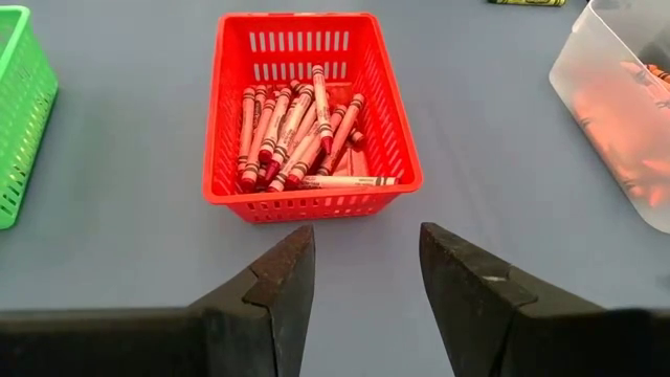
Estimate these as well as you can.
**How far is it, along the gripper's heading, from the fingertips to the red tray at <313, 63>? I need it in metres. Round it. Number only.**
0.19

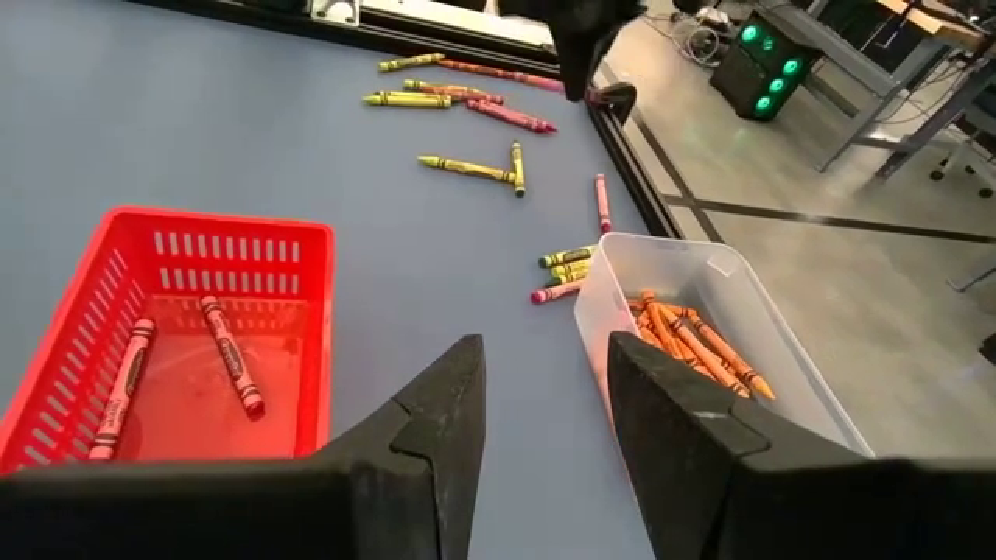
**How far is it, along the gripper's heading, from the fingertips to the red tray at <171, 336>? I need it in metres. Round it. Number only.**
0.15

